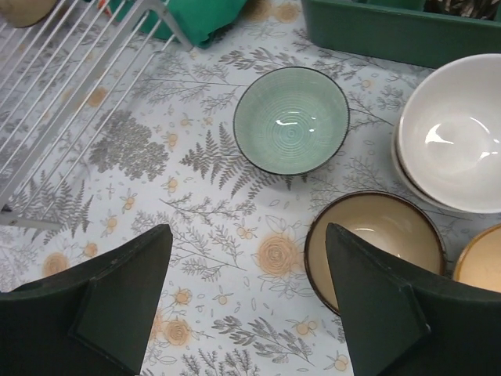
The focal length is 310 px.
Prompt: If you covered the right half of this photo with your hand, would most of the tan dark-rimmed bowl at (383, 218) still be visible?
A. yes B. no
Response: B

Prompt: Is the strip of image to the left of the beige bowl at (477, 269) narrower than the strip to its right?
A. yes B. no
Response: B

